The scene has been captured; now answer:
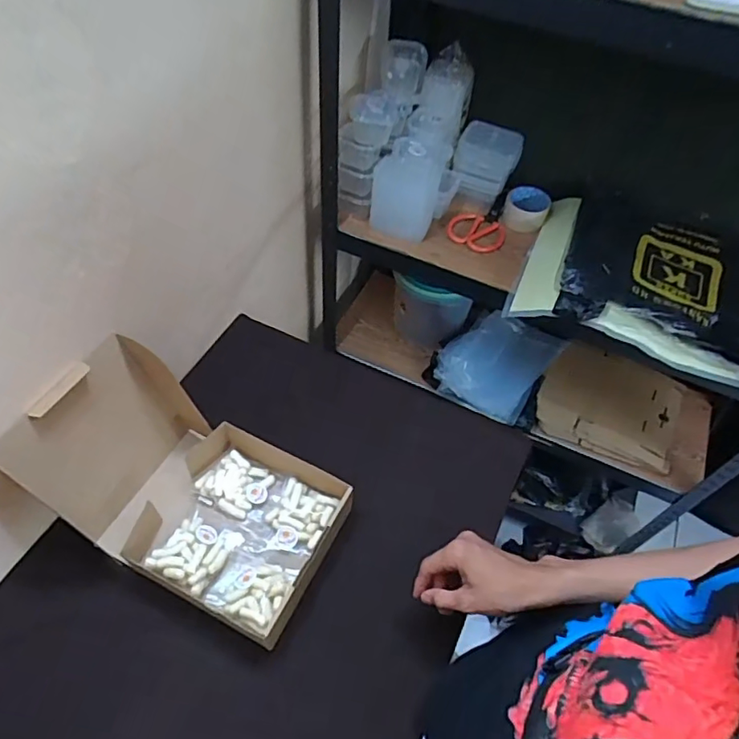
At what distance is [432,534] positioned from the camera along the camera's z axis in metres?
0.757

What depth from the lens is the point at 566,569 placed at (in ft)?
1.762

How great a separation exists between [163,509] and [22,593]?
0.190m

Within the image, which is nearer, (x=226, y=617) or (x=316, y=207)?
(x=226, y=617)

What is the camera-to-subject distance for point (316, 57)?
0.830 metres

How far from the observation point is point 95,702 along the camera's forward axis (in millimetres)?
618

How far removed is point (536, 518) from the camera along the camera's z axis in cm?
146.4

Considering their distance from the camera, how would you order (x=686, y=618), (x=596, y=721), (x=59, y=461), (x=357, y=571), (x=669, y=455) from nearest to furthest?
(x=596, y=721), (x=686, y=618), (x=59, y=461), (x=357, y=571), (x=669, y=455)

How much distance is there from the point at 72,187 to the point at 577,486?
134.2 centimetres

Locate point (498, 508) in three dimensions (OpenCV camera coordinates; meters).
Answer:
(0.185, 0.201, 0.771)

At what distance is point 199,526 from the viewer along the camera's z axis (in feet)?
2.374

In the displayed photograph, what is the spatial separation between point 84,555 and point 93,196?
1.486 feet

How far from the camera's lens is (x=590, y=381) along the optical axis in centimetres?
121.9

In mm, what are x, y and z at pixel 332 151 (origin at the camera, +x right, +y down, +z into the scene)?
(-63, -373, 938)

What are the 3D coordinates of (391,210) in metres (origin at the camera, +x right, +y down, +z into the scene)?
(0.042, -0.299, 1.025)

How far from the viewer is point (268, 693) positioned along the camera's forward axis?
0.642 m

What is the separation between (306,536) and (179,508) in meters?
0.194

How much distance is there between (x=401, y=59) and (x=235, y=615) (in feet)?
3.027

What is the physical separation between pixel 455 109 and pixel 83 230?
67.2 cm

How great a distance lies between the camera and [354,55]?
996mm

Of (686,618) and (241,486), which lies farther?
(241,486)

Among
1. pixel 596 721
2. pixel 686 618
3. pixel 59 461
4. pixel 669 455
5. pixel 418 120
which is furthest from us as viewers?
pixel 669 455

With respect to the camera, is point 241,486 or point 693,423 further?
point 693,423
